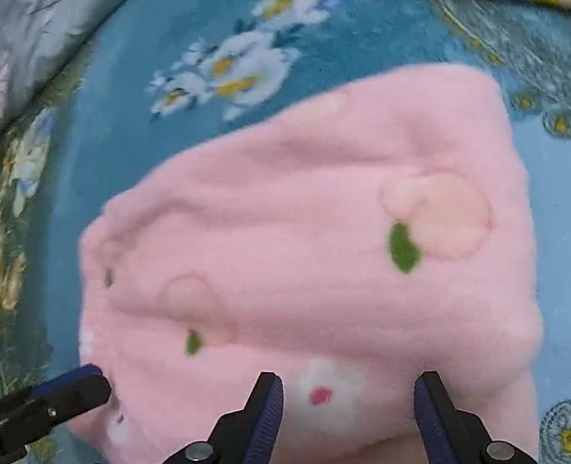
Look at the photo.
Seen from the camera, the spot at pixel (464, 345) lies at a depth of 5.2 inches.
A straight line from the spot at pixel (336, 381) to the spot at pixel (62, 249) would be 13.9 inches long.
Looking at the spot at pixel (433, 298) and the spot at pixel (62, 249), the one further back is the spot at pixel (62, 249).
Of the spot at pixel (552, 227) and the spot at pixel (513, 9), the one farther from the camera is the spot at pixel (513, 9).
Straight-line distance, the spot at pixel (433, 298) to the spot at pixel (464, 345): 1.0 inches.
The spot at pixel (513, 9) and the spot at pixel (552, 227) sit about 6.7 inches from each other.
